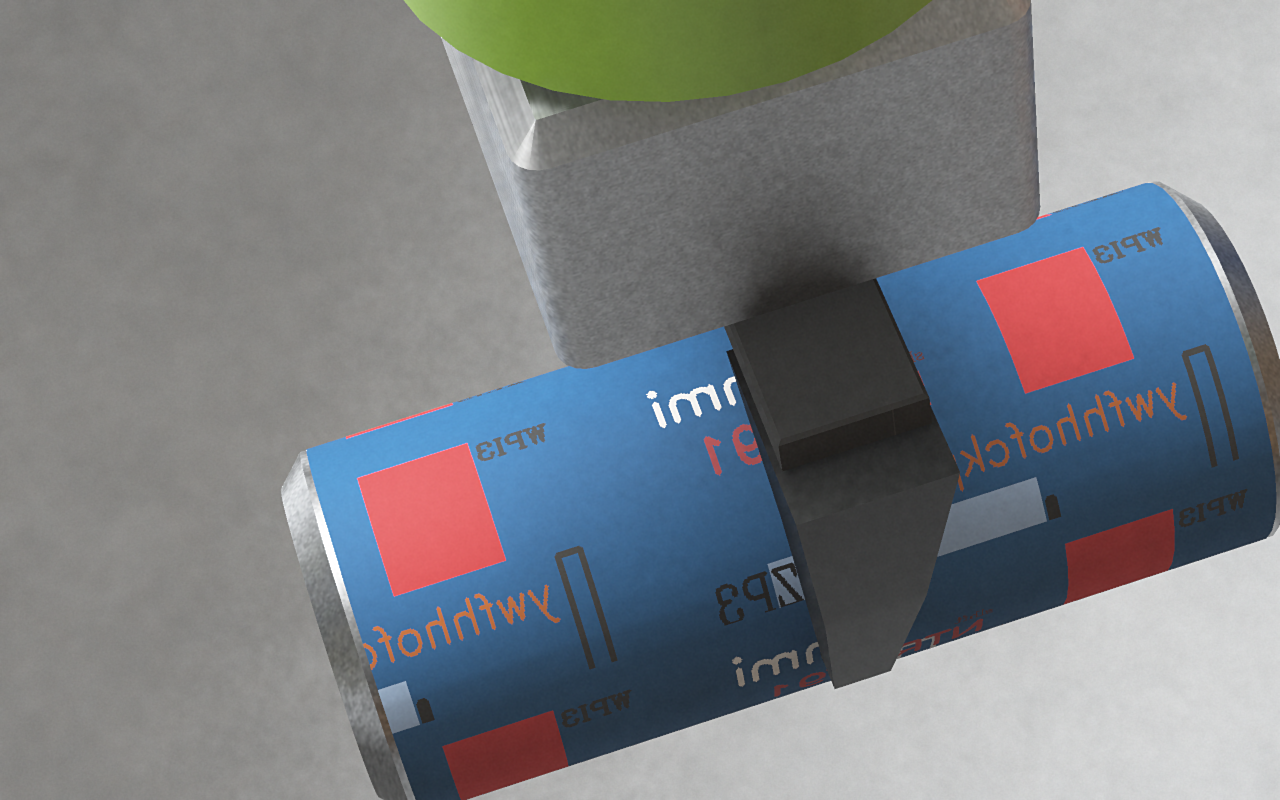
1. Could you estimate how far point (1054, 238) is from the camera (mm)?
Around 461 mm
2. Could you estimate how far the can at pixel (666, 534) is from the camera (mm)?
Around 444 mm
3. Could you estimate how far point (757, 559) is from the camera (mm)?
Around 445 mm
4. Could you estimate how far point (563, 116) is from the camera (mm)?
Around 354 mm
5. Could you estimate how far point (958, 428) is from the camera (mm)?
Around 447 mm
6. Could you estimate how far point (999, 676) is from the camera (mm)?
Around 1672 mm
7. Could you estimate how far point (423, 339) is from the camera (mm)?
Around 1801 mm
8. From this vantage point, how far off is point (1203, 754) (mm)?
Around 1644 mm
